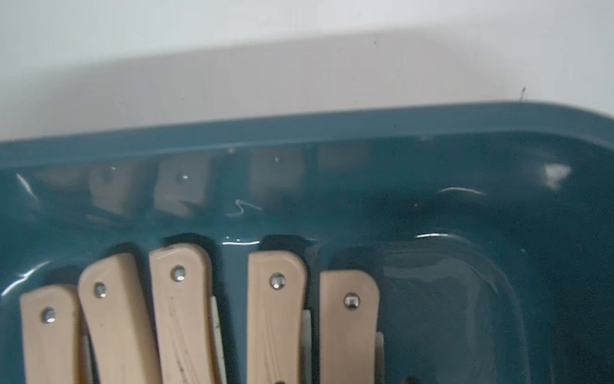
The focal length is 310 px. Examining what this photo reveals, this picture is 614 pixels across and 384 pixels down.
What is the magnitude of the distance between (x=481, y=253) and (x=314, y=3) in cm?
11.1

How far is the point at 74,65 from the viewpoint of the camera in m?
0.138

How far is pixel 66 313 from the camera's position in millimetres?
104

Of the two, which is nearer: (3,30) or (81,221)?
(81,221)

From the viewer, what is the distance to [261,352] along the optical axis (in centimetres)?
9.4

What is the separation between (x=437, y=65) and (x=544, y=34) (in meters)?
0.041

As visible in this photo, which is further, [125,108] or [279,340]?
[125,108]

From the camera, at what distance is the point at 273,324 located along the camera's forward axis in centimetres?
9.5

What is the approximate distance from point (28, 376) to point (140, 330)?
4.1 cm

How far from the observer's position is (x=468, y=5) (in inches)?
4.95

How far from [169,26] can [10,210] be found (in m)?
0.087

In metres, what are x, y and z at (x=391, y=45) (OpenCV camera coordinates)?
(0.033, -0.053, 0.126)

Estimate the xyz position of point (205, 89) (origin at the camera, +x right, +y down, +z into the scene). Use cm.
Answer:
(-4.1, -3.8, 13.0)

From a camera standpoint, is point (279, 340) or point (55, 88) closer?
point (279, 340)

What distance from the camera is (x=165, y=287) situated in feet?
0.335

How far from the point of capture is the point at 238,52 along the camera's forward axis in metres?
0.132

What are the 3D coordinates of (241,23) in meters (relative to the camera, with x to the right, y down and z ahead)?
(-0.027, -0.064, 0.134)

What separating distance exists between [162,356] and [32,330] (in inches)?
1.90

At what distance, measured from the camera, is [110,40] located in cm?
13.8

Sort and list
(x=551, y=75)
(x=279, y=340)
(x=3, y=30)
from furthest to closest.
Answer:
(x=3, y=30), (x=551, y=75), (x=279, y=340)

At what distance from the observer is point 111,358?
0.098 metres

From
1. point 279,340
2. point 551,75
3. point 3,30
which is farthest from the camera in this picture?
point 3,30

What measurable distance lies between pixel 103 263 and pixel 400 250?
0.334 feet
